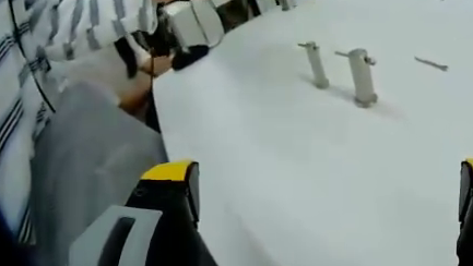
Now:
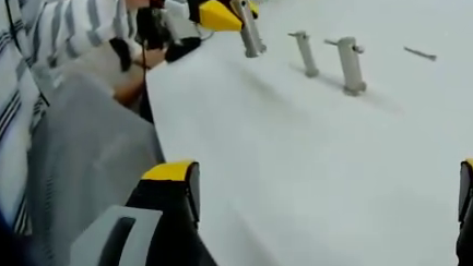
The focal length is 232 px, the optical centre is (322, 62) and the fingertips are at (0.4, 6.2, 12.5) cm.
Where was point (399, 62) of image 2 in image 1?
[409, 72]
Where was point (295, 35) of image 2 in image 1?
[305, 46]
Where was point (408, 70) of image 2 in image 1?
[418, 80]
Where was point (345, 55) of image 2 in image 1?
[357, 66]
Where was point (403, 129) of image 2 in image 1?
[414, 140]
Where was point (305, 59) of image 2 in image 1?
[315, 70]
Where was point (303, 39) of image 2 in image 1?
[313, 50]
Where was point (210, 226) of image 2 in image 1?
[212, 231]
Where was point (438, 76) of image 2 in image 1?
[447, 86]
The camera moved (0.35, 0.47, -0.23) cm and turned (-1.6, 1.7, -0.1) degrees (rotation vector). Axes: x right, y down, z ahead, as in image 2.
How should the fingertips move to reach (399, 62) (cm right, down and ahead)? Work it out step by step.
Same point in image 1: (409, 72)
Lens distortion: small
Corrected for the turn = (409, 72) rotated by (1.6, -1.7, 0.1) degrees = (401, 66)
Disparity in y = 66 - 62 = 4 px, too small to triangulate
Depth ≈ 28.8 cm
Right of the camera ≈ 9.9 cm
Down from the camera ≈ 0.0 cm
From the fingertips = (right, down, depth) - fingertips = (9.9, 0.0, 28.8) - (0.4, 6.2, 12.5) = (9.5, -6.2, 16.3) cm
Between the fingers? no
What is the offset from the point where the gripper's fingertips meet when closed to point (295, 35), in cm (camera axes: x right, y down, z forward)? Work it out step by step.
Same point in image 1: (305, 46)
Lens distortion: small
Corrected for the turn = (305, 46) rotated by (1.6, -1.7, 0.1) degrees = (298, 39)
Disparity in y = 39 - 35 = 4 px, too small to triangulate
Depth ≈ 28.1 cm
Right of the camera = (x - centre x) × depth / focal length = (295 - 322) × 28.1 / 232 = -3.3 cm
Down from the camera = (y - centre y) × depth / focal length = (35 - 62) × 28.1 / 232 = -3.3 cm
From the fingertips = (right, down, depth) - fingertips = (-3.3, -3.3, 28.1) - (0.4, 6.2, 12.5) = (-3.7, -9.5, 15.6) cm
Between the fingers? no
